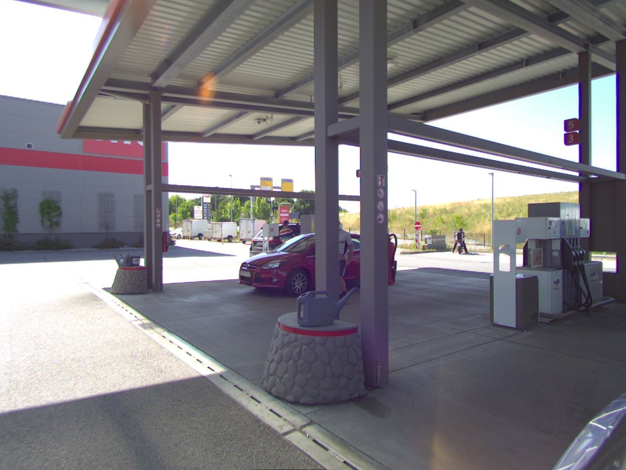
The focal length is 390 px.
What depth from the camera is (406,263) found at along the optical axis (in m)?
18.6

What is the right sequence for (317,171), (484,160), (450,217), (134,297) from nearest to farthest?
(317,171) → (484,160) → (134,297) → (450,217)

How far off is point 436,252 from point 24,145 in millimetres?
26922

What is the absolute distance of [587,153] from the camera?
370 inches

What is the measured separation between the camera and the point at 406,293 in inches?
383

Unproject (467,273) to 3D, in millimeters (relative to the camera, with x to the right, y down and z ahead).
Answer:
(5541, 1349, 14356)

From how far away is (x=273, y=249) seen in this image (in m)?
10.3

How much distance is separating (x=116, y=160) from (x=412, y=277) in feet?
75.0

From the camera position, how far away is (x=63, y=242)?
24.0 m

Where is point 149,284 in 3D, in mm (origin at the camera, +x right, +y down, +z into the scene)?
(-4187, 1227, 9703)

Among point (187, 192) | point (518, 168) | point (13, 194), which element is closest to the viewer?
point (518, 168)

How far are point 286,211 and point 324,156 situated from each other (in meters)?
33.7

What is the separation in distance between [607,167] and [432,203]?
6093 centimetres

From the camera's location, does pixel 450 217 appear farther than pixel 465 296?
Yes

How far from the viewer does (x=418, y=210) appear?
6483cm

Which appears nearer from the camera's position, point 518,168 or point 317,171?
point 317,171

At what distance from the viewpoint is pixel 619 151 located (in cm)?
887

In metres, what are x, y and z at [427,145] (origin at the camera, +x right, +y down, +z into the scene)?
(1.56, -1.18, 5.42)

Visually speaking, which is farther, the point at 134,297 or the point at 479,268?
the point at 479,268

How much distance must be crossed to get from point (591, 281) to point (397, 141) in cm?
540

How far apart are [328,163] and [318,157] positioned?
0.14m

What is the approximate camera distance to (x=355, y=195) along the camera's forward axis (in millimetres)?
13391

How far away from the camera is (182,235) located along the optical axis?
156ft
